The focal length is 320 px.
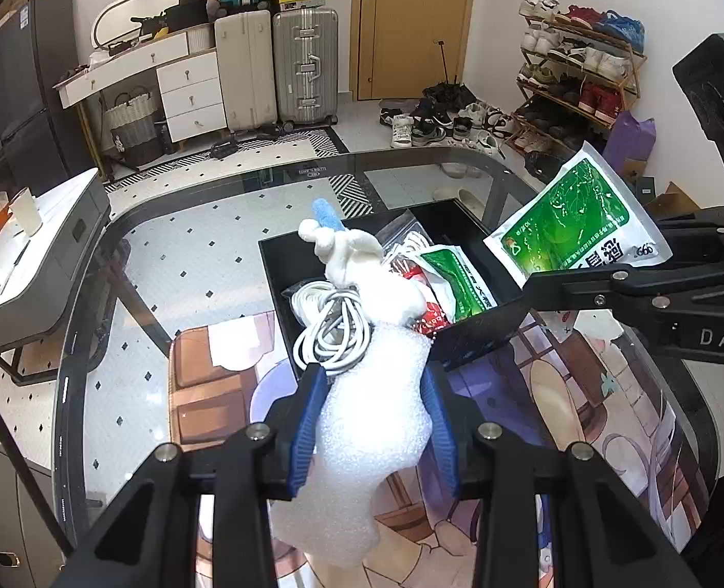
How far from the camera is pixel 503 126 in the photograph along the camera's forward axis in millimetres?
1620

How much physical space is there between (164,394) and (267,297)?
15.32 inches

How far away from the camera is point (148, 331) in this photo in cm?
47.5

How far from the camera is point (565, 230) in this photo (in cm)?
12.7

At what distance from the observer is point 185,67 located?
3.693 ft

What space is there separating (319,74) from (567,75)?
1.332 m

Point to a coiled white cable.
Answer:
(331, 328)

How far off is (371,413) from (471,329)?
0.383 feet

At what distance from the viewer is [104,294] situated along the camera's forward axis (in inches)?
30.93

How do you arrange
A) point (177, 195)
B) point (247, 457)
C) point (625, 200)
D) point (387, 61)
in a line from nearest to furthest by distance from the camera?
point (247, 457)
point (625, 200)
point (177, 195)
point (387, 61)

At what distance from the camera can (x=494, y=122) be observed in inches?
65.14

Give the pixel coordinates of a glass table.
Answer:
[212, 215]

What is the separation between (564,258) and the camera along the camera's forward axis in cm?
12.7

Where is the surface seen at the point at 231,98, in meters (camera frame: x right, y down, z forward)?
(-0.716, -1.048, 1.365)

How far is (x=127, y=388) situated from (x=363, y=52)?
2307mm

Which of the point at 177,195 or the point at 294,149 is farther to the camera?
the point at 294,149

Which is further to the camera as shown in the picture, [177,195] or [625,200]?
[177,195]

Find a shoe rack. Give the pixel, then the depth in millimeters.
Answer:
(577, 76), 1029 millimeters

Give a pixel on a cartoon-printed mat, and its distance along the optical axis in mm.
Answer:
(572, 410), 210 mm

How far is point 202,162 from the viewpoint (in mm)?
1401

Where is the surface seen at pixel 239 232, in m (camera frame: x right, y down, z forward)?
(-0.426, -0.211, 1.021)
